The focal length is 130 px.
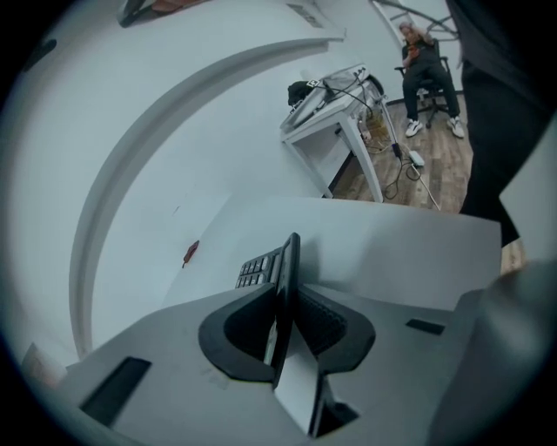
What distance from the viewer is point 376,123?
120.8 cm

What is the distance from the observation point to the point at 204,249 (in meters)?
0.53

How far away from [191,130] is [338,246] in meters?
0.96

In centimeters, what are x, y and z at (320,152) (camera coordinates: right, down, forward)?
(39.0, -67.4, 113.8)

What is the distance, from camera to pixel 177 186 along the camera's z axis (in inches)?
25.72

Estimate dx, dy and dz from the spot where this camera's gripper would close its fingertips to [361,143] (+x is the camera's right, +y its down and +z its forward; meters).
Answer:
(0.438, -0.486, 0.476)

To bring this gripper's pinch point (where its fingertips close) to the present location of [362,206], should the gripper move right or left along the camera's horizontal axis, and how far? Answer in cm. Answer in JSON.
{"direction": "right", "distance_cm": 8.2}

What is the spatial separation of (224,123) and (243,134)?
142 mm

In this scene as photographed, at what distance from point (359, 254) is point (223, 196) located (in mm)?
852

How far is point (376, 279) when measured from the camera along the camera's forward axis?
0.09m

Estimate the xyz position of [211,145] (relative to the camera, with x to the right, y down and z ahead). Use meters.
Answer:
(-0.428, -0.482, 0.694)

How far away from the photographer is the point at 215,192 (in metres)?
0.78

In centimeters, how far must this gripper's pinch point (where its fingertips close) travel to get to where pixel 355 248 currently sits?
7.0

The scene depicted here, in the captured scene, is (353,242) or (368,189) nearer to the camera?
(353,242)

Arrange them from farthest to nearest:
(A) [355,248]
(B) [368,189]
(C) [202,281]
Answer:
(B) [368,189] > (C) [202,281] > (A) [355,248]

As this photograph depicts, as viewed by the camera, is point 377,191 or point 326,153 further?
point 326,153

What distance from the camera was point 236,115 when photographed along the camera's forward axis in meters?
0.71

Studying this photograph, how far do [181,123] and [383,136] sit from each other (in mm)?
2025

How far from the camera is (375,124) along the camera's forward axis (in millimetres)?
1220

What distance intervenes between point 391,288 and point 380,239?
1.71 inches

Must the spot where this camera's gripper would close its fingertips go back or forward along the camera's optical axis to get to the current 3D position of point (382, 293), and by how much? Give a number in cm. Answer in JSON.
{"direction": "back", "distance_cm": 3.2}

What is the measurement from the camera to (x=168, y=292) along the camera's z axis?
70.0 centimetres

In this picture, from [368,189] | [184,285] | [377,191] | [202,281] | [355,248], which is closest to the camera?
[355,248]

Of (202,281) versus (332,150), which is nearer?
(202,281)

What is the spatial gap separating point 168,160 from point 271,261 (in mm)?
889

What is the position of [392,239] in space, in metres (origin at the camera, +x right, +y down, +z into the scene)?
(0.097, 0.015, 0.092)

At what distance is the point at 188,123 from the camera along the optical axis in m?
0.59
